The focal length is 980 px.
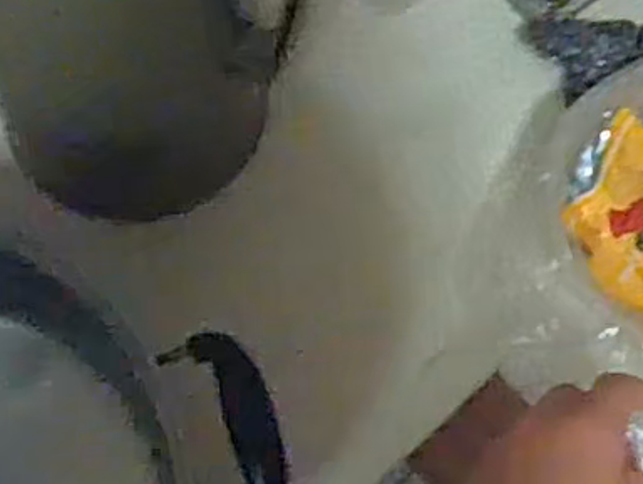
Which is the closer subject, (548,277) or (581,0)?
(548,277)

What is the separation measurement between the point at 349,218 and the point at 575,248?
0.163 metres

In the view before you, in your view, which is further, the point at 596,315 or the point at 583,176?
the point at 583,176

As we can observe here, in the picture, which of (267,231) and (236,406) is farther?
(267,231)

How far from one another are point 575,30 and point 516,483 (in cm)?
31.5

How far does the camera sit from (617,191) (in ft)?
1.865

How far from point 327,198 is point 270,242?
0.156 feet

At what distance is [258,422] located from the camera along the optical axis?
393 millimetres

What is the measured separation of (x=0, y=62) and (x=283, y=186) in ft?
0.660

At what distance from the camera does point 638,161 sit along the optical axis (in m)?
0.578

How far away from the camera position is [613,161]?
0.569m

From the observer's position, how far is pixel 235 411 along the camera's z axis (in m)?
0.391

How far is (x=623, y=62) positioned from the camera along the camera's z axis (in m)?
0.565

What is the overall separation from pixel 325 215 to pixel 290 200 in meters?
0.026

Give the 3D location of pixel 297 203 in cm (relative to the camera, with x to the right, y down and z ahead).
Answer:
(-1.6, -2.5, 62.9)

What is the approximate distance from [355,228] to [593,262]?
157 millimetres

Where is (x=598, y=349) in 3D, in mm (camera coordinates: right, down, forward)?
(142, 55, 503)

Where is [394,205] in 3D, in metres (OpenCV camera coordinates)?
(0.048, -0.024, 0.649)

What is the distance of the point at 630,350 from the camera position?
50.2 centimetres

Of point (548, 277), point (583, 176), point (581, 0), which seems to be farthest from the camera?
point (581, 0)

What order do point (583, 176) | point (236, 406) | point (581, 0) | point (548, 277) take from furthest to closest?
point (581, 0)
point (583, 176)
point (548, 277)
point (236, 406)

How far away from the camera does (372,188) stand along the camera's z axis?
0.646m

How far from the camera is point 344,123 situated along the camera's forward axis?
0.636 m
